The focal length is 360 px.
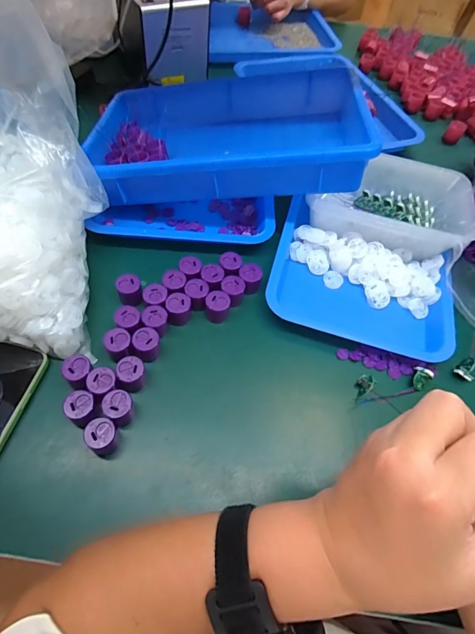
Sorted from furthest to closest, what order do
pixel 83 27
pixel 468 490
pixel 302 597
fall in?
pixel 83 27 > pixel 302 597 > pixel 468 490

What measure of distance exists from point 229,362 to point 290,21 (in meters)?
0.992

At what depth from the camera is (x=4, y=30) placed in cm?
37.8

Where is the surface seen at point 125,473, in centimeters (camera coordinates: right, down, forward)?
(-10.8, 15.0, 34.4)

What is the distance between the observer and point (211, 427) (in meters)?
0.380

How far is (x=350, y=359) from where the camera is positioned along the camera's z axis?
0.433 m

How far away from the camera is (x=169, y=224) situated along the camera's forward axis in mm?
506

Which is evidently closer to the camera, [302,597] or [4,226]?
[302,597]

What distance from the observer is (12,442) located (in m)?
0.342

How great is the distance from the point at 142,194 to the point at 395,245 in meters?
0.352

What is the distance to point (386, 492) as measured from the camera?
17.9 cm

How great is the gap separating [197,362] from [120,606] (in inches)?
9.50

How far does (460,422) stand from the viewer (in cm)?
18.6

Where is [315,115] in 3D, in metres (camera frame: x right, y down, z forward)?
(0.124, -0.322, 0.573)

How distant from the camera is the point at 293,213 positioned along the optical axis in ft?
1.666

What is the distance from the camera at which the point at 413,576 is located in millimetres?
174

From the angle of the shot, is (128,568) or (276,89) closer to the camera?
(128,568)

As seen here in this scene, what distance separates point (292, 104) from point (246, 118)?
7.6 cm

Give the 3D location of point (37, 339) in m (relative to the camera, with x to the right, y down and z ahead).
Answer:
(-0.208, 0.023, 0.363)

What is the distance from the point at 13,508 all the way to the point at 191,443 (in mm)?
167

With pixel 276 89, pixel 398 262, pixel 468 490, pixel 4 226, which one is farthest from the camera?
pixel 276 89

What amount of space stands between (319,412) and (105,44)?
764 mm

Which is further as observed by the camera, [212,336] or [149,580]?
[212,336]
